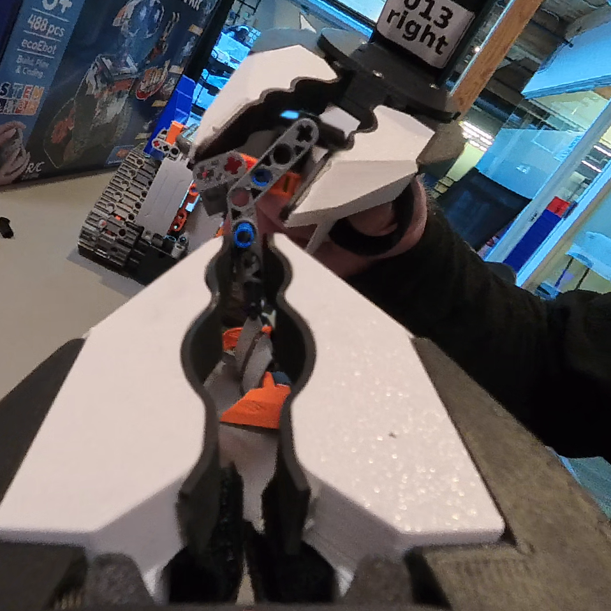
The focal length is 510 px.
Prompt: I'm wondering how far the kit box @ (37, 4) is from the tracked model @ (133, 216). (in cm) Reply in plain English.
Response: Looks like 14.8cm.

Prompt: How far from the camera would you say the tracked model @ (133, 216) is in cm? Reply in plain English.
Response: About 36.7cm from the camera.

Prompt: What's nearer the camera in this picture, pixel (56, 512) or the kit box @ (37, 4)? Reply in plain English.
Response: Going with pixel (56, 512).

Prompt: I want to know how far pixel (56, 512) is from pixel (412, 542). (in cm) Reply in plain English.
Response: It comes to 4.4cm.

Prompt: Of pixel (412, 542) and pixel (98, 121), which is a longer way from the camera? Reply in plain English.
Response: Pixel (98, 121) is deeper.

